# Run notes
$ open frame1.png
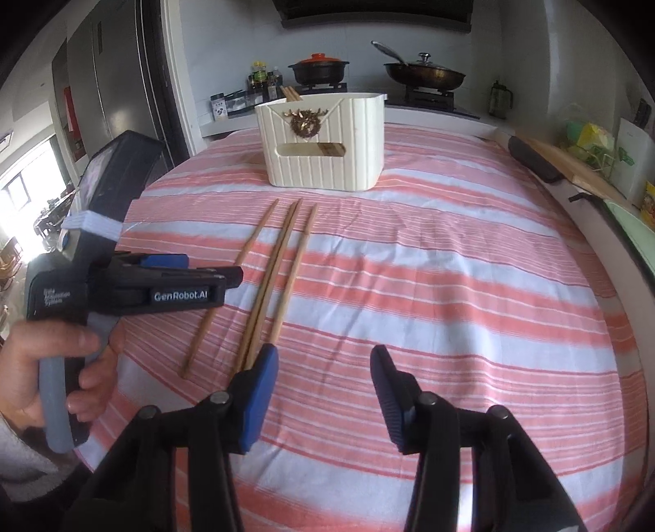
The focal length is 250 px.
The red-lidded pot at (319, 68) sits 686 millimetres from the camera.
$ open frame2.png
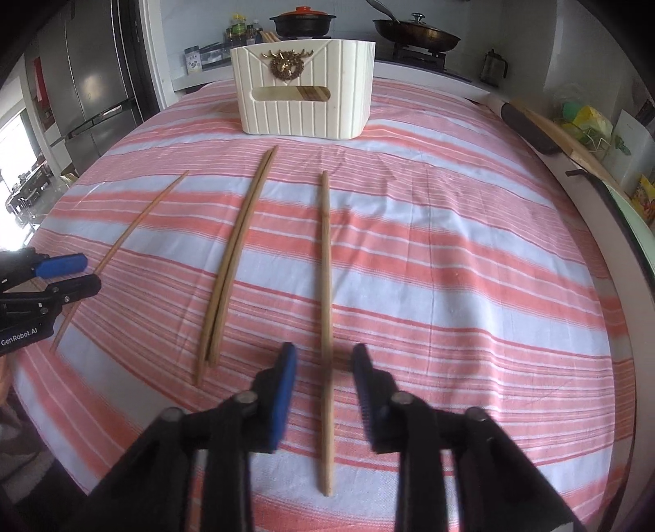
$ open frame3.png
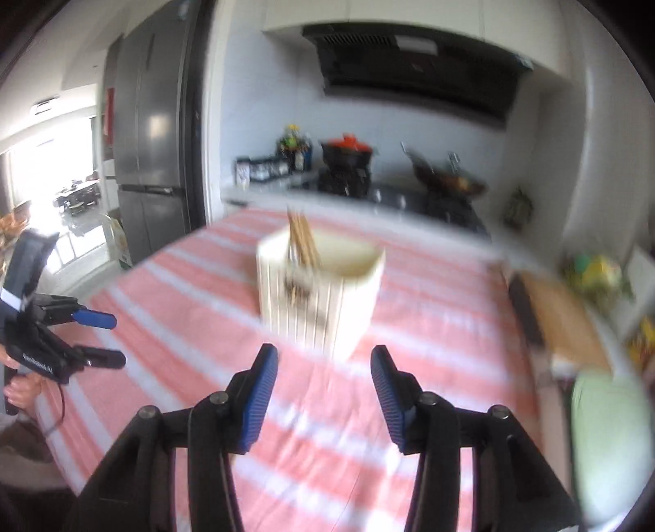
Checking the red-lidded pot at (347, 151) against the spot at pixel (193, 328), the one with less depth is the spot at pixel (193, 328).
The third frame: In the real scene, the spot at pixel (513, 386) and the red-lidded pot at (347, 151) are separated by 888 millimetres, point to point.
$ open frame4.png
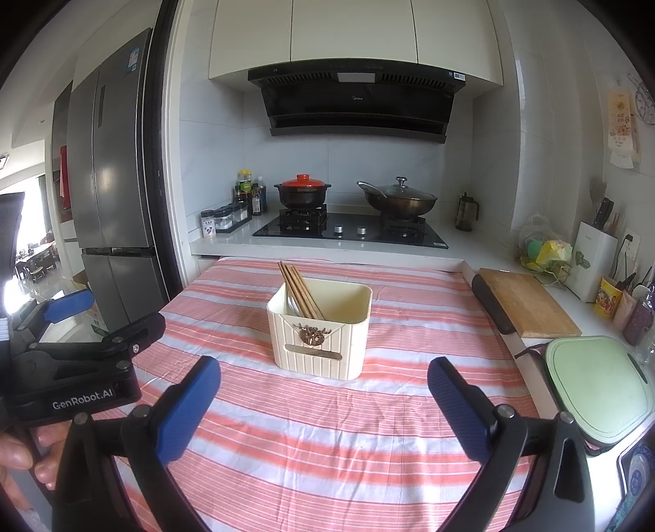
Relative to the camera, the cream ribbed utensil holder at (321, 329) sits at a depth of 361 millimetres.
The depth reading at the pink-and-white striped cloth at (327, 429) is 319 millimetres.
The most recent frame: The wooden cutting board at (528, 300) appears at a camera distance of 470 millimetres.
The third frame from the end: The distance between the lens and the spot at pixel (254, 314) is 137 millimetres.
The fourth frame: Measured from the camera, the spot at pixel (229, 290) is 664 millimetres away.
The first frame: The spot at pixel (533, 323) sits 149 millimetres from the camera.
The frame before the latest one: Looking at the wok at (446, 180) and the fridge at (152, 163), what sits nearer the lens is the wok.
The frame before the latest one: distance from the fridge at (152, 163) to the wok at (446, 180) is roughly 1244 millimetres
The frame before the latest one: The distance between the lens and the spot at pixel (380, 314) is 424 millimetres.
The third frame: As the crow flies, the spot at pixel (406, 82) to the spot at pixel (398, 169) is 448 millimetres.
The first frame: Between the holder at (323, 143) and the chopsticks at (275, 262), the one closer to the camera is the chopsticks.
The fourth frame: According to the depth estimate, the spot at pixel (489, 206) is 897 millimetres from the camera.
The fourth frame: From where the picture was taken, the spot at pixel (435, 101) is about 811 millimetres away.
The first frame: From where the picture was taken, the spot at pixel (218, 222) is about 287 millimetres away.
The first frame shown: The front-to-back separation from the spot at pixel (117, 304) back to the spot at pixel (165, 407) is 42 millimetres.
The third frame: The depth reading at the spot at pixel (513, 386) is 294 millimetres.
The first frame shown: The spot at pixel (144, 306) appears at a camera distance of 102 millimetres.
